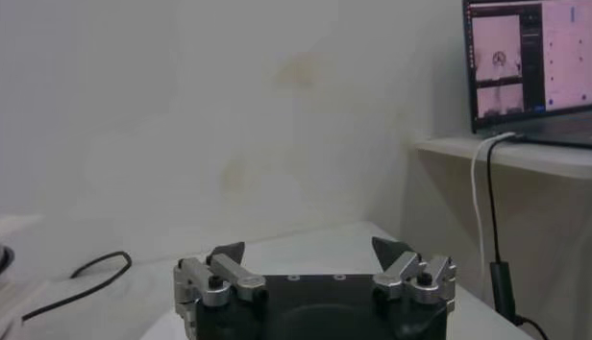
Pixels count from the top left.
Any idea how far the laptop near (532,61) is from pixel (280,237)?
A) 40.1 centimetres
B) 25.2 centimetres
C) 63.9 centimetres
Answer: C
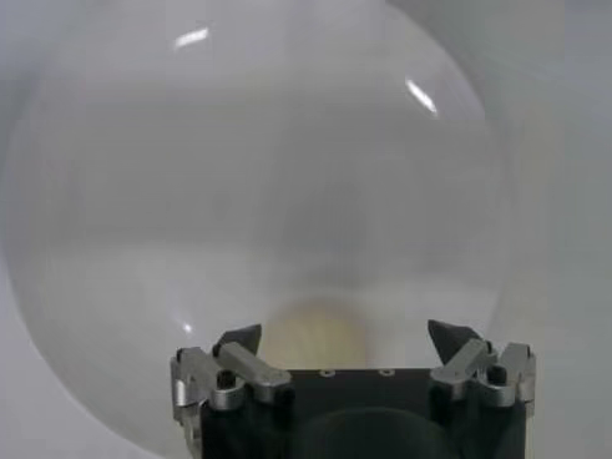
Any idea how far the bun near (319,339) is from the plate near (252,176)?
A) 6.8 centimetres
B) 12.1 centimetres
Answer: B
